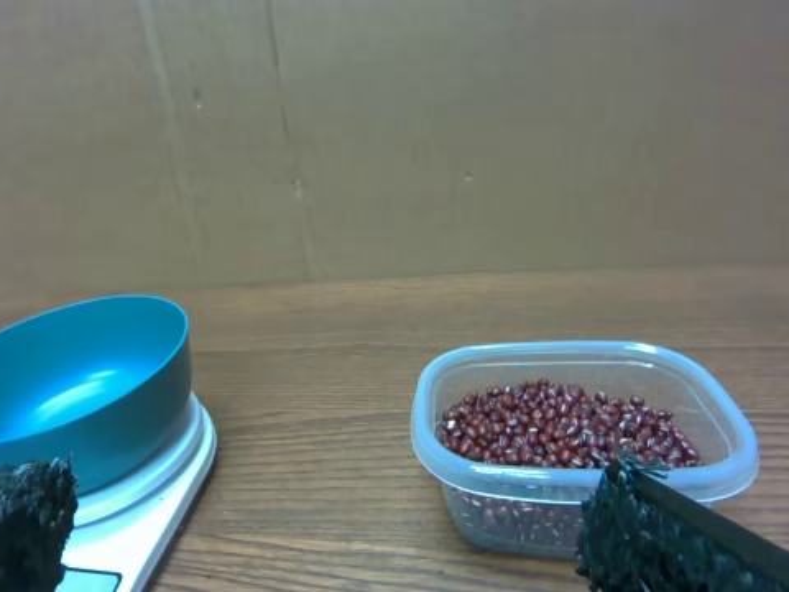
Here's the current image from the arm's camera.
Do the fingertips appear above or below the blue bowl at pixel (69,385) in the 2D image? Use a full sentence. The fingertips appear below the blue bowl at pixel (69,385) in the 2D image.
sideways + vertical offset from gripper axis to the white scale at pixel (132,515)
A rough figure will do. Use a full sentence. The horizontal and vertical correction to target the white scale at pixel (132,515) is 123mm left and 180mm down.
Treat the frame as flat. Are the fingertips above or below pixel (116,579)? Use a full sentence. In the frame, the fingertips are above pixel (116,579).
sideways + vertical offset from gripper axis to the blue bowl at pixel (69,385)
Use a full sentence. To center the blue bowl at pixel (69,385) on the tool axis, the gripper moves 208mm left and 163mm down.
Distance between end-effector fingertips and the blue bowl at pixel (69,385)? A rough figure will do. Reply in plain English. Straight-line range from the fingertips to the blue bowl at pixel (69,385): 377mm.
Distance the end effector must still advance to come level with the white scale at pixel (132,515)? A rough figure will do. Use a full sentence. The gripper's remaining advance to be level with the white scale at pixel (132,515) is 160mm.
